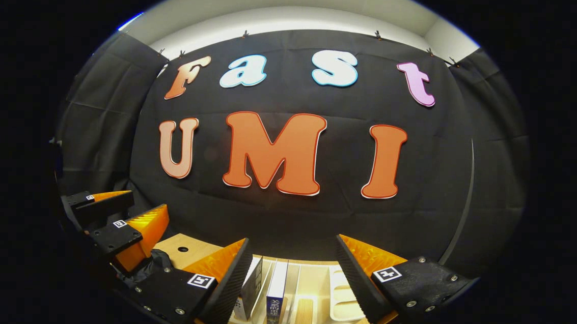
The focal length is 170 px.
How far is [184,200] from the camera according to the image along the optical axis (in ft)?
2.130

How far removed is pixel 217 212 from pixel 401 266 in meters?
0.706

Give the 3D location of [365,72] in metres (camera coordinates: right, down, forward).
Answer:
(0.320, -0.425, 0.524)

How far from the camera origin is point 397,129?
1.660ft

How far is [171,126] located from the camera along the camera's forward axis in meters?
0.616

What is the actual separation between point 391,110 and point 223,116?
2.148 ft

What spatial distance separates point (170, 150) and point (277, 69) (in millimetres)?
638

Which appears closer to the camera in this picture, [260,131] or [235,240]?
[260,131]

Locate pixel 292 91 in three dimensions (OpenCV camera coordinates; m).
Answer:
(0.016, -0.297, 0.556)

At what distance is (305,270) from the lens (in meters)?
0.349

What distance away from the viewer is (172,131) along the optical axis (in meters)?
0.619

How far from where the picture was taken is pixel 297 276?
1.136 feet

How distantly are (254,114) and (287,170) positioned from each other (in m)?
0.257

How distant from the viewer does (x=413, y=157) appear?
507 millimetres

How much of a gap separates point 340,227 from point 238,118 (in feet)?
1.998

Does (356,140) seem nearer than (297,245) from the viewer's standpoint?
Yes

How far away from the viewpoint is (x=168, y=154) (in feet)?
2.069

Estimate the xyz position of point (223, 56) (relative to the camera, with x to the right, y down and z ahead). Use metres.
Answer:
(-0.329, -0.628, 0.622)

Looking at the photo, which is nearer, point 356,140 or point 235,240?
point 356,140

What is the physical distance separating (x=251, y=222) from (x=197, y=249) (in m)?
0.350

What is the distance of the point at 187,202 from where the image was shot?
647 mm
